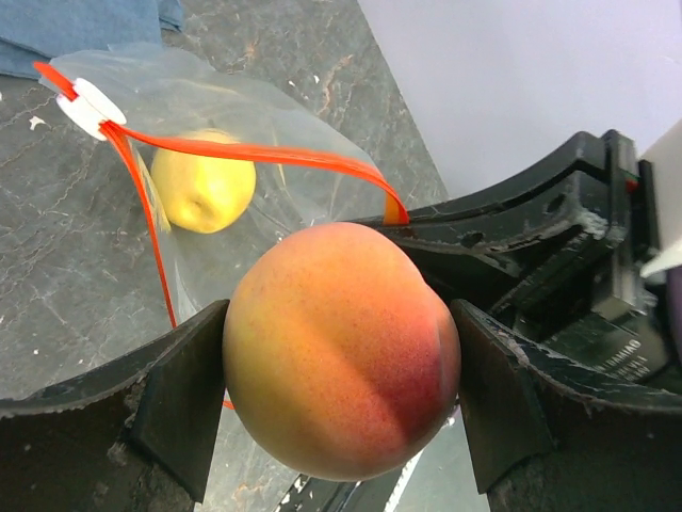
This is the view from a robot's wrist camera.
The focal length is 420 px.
Between the spot at pixel column 609, row 277 and the orange-red peach near column 341, row 347, the greater distance from the camera belongs to the spot at pixel column 609, row 277.
The range from the camera to the spot at pixel column 128, row 193 is 32 centimetres.
In camera coordinates, the spot at pixel column 120, row 488 has a depth of 7 centimetres.
Depth comparison of the spot at pixel column 336, row 123 and the spot at pixel column 393, row 31: the farther is the spot at pixel column 393, row 31.
The distance from the camera to the spot at pixel column 456, row 494 is 54 centimetres.
